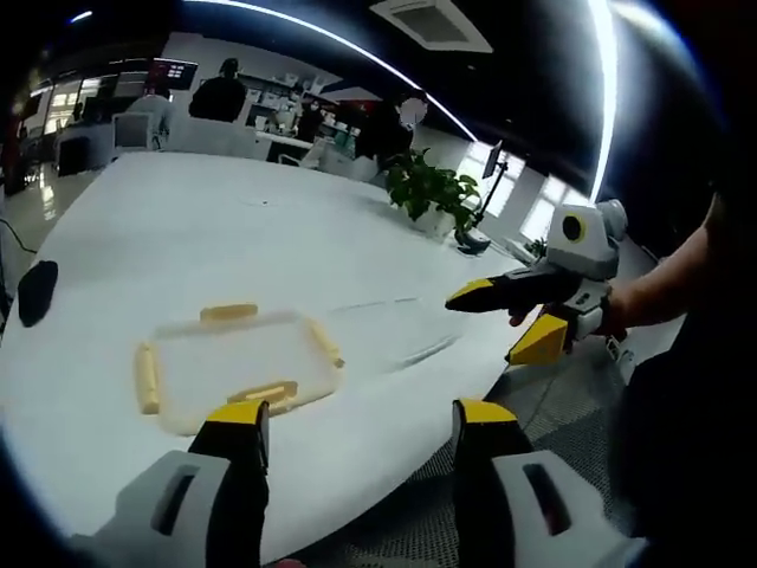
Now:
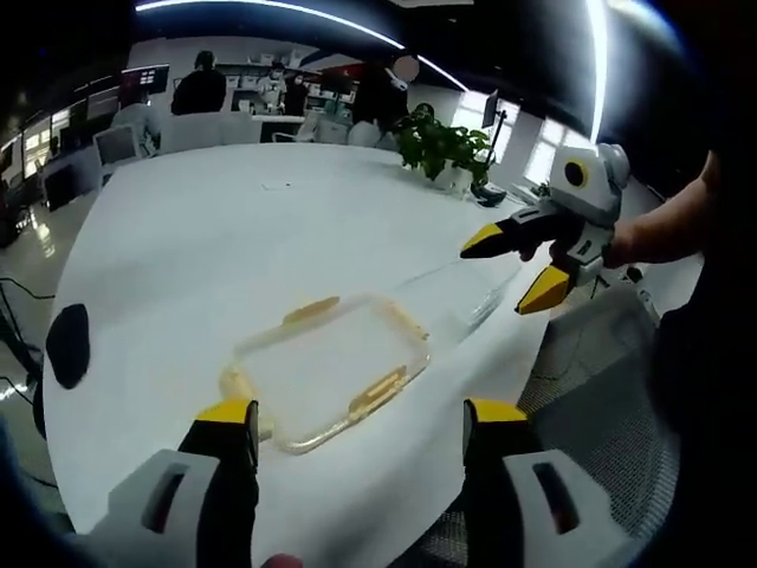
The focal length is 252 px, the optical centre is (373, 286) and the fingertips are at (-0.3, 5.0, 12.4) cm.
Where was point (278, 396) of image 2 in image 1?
[178, 379]
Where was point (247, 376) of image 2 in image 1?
[156, 353]
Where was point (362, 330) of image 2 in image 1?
[280, 344]
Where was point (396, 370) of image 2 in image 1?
[283, 384]
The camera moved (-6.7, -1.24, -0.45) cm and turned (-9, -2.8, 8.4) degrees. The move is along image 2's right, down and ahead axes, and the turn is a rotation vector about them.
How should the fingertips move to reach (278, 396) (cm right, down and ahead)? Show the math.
In image 1: (178, 379)
Lens distortion: too large to triangulate
Estimated depth ≈ 17.5 cm
Right of the camera ≈ -7.5 cm
Down from the camera ≈ 8.7 cm
From the fingertips = (right, down, depth) - fingertips = (-7.5, 8.7, 17.5) - (-0.3, 5.0, 12.4) = (-7.2, 3.7, 5.1) cm
Between the fingers? no
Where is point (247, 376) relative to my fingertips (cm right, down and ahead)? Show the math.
In image 1: (156, 353)
Lens distortion: too large to triangulate
Estimated depth ≈ 18.0 cm
Right of the camera ≈ -10.4 cm
Down from the camera ≈ 7.5 cm
From the fingertips = (right, down, depth) - fingertips = (-10.4, 7.5, 18.0) - (-0.3, 5.0, 12.4) = (-10.1, 2.5, 5.6) cm
Between the fingers? no
